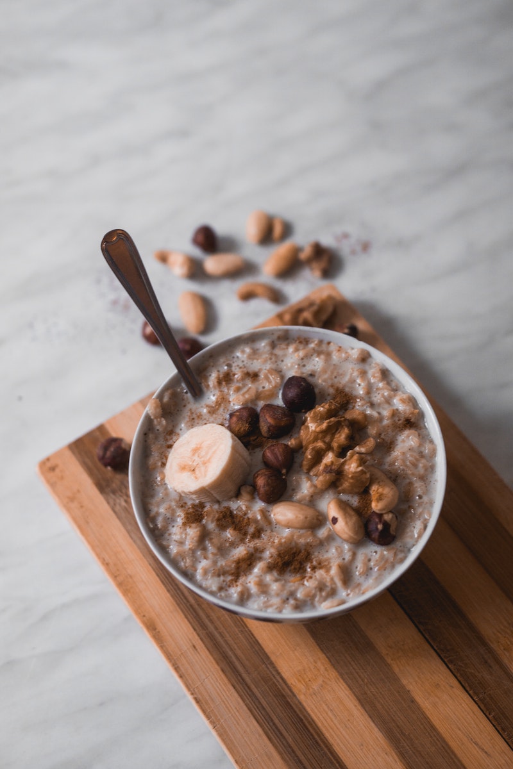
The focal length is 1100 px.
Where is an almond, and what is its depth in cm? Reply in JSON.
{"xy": [296, 515], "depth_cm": 46.5}
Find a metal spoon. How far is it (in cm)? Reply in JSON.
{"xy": [145, 299], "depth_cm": 47.9}
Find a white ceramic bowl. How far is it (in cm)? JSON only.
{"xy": [315, 612], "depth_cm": 45.2}
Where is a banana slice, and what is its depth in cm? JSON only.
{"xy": [208, 464], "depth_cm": 46.9}
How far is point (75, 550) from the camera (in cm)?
56.9
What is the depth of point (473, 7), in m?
0.66
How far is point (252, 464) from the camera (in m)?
0.49
